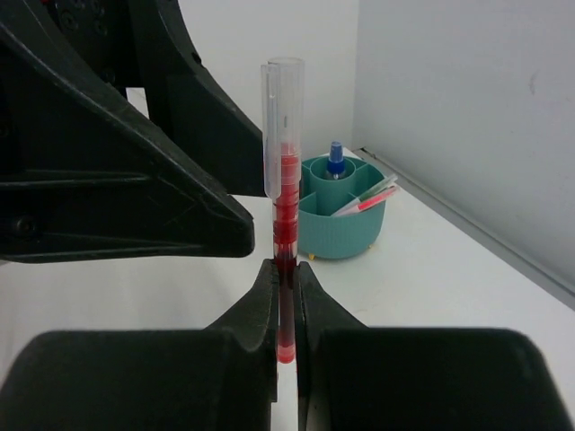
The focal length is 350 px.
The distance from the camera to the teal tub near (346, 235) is 46cm.
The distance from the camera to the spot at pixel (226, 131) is 16cm.
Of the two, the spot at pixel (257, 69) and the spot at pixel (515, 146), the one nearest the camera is the spot at pixel (515, 146).
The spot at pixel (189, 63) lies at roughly 16cm from the camera.
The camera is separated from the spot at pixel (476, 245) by 51cm.
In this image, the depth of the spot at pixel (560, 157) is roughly 45cm.
